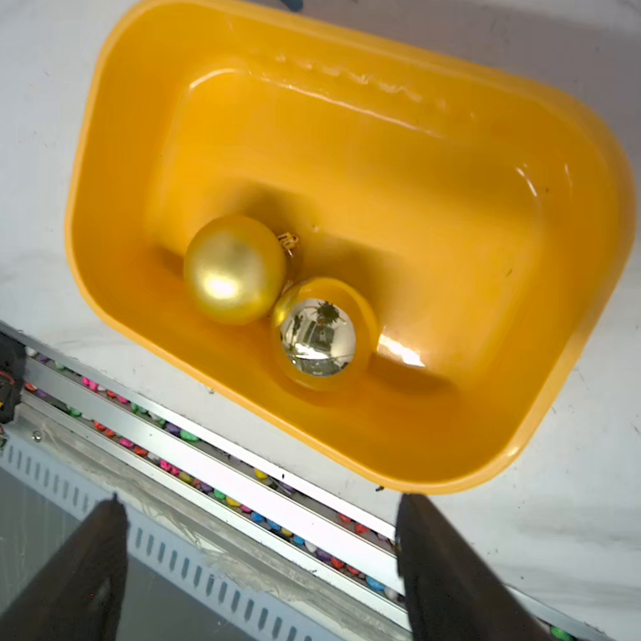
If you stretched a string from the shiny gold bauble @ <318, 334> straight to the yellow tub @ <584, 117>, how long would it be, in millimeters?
Around 140 millimeters, point to point.
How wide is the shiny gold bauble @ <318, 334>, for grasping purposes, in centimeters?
Looks like 5.8 centimeters.
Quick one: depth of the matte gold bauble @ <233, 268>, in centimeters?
23.9 centimeters, roughly.
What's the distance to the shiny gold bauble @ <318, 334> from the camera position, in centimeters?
About 22.9 centimeters from the camera.
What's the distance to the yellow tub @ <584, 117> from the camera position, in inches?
6.1 inches.
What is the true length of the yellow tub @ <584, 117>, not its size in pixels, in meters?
I make the yellow tub @ <584, 117> about 0.258 meters.
